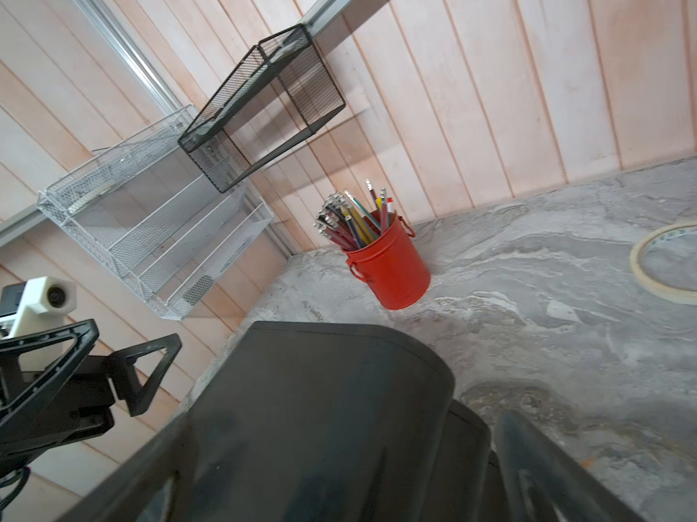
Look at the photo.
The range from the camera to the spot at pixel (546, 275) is 364 mm.
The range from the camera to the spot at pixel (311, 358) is 215 mm.
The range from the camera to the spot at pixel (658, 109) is 378 mm.
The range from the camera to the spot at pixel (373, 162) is 640 mm.
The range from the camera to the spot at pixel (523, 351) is 317 mm.
